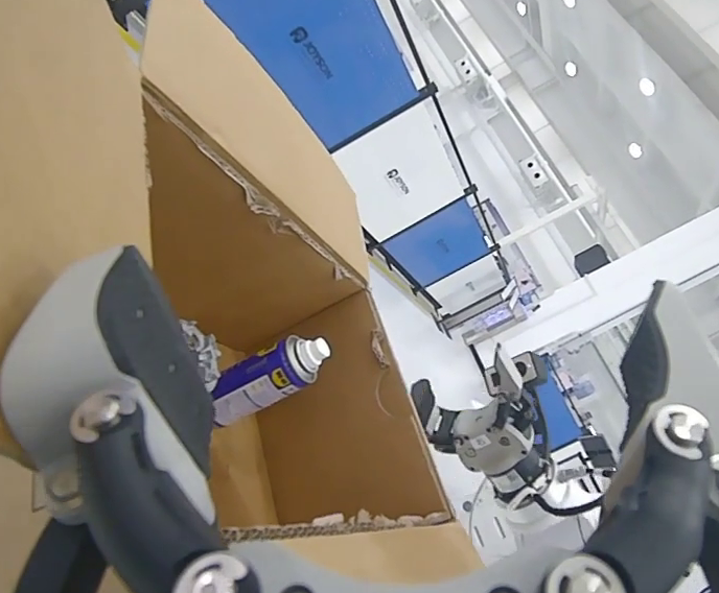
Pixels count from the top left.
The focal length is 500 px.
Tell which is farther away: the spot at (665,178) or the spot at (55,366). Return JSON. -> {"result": "spot at (665,178)"}
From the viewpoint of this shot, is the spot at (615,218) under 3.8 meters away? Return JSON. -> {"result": false}
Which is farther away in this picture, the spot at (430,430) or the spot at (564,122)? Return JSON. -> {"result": "spot at (564,122)"}
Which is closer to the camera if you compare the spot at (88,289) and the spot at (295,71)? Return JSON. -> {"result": "spot at (88,289)"}
